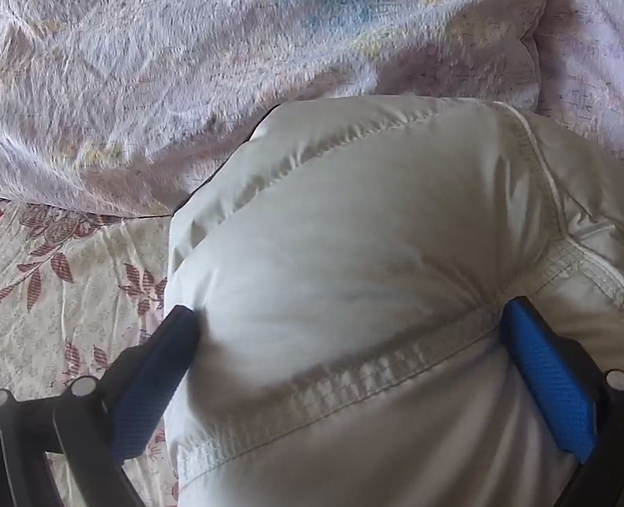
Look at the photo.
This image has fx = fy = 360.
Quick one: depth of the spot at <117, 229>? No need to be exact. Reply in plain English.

About 25 cm.

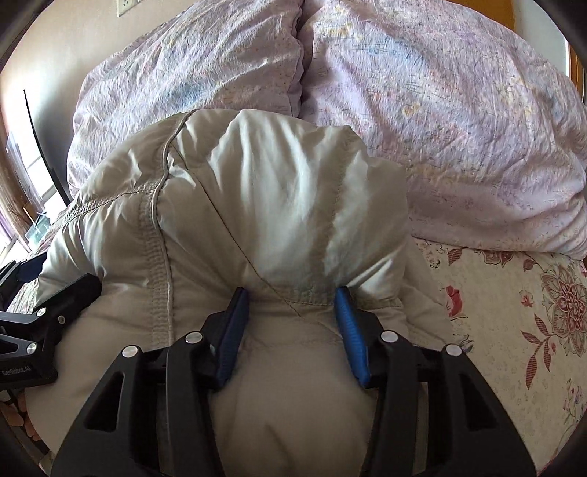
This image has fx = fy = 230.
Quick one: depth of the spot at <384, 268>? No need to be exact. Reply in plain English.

About 10 cm.

